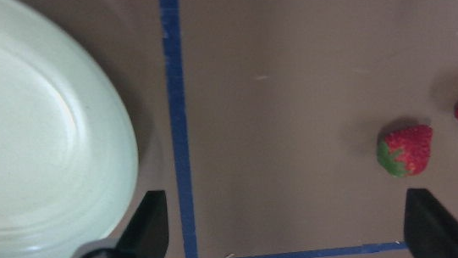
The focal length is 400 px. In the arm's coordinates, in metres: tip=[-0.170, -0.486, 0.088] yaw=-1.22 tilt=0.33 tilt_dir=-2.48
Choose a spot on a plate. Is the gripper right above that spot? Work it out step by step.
Plate: pixel (46, 170)
Spot straight below the gripper: (262, 91)
Gap right in the image ≈ -0.133 m
Gap up in the image ≈ -0.040 m
Image right, in the arm's axes = (cos(yaw), sin(yaw)) = (cos(-1.22), sin(-1.22)) = (0.344, -0.939)
Image up, in the arm's axes = (-sin(yaw), cos(yaw)) = (0.939, 0.344)
Move = gap right × image right + gap up × image up = -0.133 × (0.344, -0.939) + (-0.040) × (0.939, 0.344) = (-0.083, 0.111) m
New position = tip + move = (-0.170, -0.486) + (-0.083, 0.111) = (-0.253, -0.375) m
Length of the move = √((-0.083)² + 0.111²) = 0.139 m
Lined up (within 0.02 m)? 0.139 ≥ 0.02, so no
